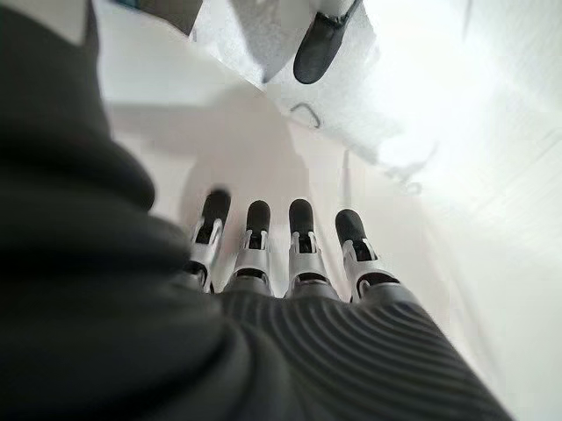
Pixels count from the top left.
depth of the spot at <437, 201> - 50.9 centimetres
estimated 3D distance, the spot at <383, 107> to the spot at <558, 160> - 30.6 centimetres
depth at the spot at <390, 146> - 50.1 centimetres
